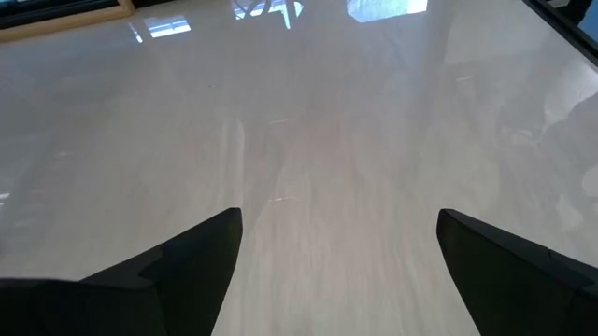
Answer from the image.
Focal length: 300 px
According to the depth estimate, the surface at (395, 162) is 0.217 metres from the camera.
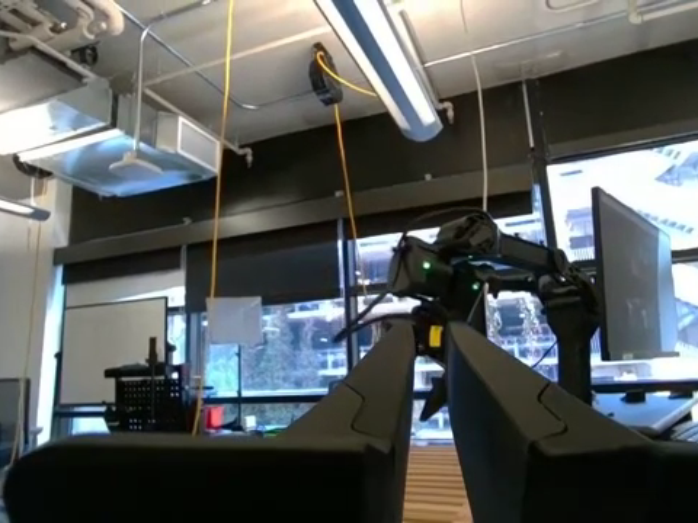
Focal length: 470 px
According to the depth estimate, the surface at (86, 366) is 3.802 metres from the camera.
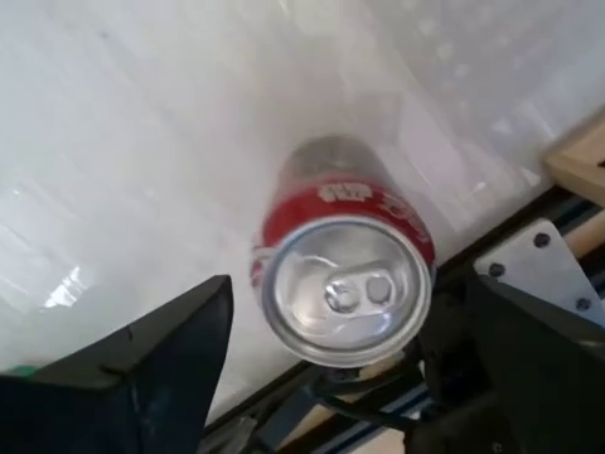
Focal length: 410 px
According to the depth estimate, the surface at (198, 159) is 0.238 metres from the camera.
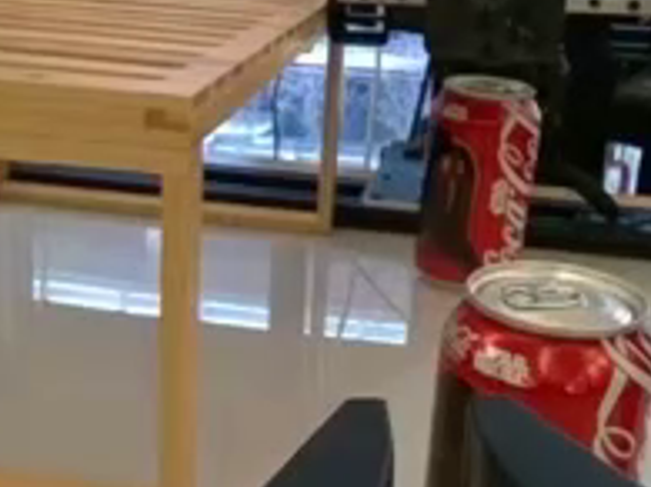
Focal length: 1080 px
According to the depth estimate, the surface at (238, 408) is 0.504 metres from the camera.
